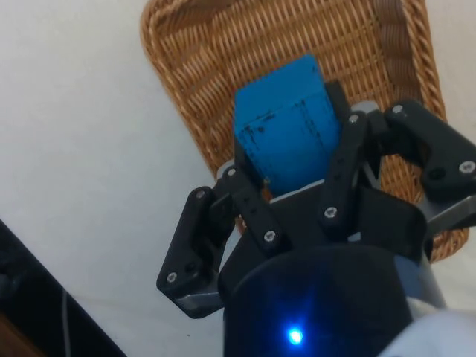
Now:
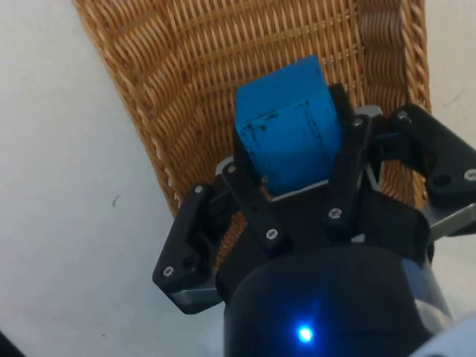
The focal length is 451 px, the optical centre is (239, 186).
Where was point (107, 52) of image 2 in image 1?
[168, 78]
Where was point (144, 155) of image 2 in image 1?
[202, 160]
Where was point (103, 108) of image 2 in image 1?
[167, 123]
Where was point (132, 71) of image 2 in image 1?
[184, 92]
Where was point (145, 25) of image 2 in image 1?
[196, 55]
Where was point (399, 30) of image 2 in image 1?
[408, 40]
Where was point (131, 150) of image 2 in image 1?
[190, 157]
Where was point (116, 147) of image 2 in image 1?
[178, 155]
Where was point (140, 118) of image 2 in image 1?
[197, 131]
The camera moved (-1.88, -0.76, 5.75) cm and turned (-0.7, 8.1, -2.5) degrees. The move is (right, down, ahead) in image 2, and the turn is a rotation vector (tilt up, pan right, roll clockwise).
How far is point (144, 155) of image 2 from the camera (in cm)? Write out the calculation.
Match in image 1: (202, 160)
Lens distortion: small
With the camera's turn undone = (202, 160) rotated by (0.7, -8.1, 2.5) degrees = (138, 151)
Parallax in x = 138 - 144 = -6 px, too small to triangulate
Depth ≈ 39.0 cm
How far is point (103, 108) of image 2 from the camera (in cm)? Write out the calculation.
Match in image 1: (167, 123)
Lens distortion: small
With the camera's turn undone = (167, 123) rotated by (0.7, -8.1, 2.5) degrees = (103, 111)
Parallax in y = 111 - 108 = 3 px, too small to triangulate
Depth ≈ 36.6 cm
